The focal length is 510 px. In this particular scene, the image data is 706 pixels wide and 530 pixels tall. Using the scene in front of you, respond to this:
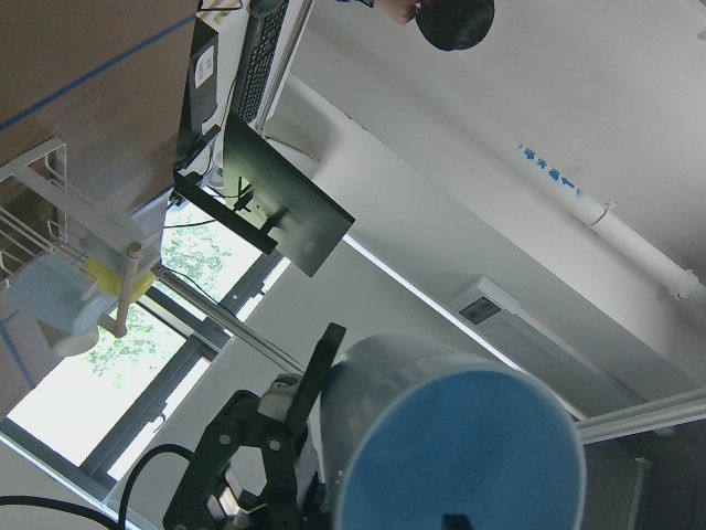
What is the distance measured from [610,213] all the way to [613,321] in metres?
0.513

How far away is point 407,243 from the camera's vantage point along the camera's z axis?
8.988 feet

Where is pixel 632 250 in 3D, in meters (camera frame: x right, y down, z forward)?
(1.344, -0.086, 2.468)

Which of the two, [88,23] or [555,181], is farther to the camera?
[555,181]

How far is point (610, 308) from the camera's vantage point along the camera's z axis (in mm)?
2413

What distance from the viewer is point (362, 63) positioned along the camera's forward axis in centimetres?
247.0

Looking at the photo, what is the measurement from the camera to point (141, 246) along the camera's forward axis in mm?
575

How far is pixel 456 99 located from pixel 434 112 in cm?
12.7

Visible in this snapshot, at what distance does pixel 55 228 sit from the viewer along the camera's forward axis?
74.6cm

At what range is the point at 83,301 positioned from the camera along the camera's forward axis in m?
0.588

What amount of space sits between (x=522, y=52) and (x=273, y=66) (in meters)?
1.530

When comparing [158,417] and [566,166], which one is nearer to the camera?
[158,417]

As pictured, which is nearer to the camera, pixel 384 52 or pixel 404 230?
pixel 384 52

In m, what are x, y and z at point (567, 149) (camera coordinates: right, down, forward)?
(1.125, -0.622, 2.696)

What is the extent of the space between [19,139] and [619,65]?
2.456 metres

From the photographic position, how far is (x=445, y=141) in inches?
96.94

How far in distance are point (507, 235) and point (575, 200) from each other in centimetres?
37.7

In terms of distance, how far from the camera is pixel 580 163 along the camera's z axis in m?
2.715

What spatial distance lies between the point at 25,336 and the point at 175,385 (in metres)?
1.728

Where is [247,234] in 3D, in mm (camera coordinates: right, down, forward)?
(-246, -77, 1193)

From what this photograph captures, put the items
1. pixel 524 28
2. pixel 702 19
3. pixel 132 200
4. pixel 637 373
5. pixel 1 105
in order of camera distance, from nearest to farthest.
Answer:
pixel 1 105
pixel 132 200
pixel 702 19
pixel 524 28
pixel 637 373

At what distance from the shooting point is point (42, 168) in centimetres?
62.1

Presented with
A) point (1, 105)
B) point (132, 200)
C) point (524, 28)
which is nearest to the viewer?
point (1, 105)
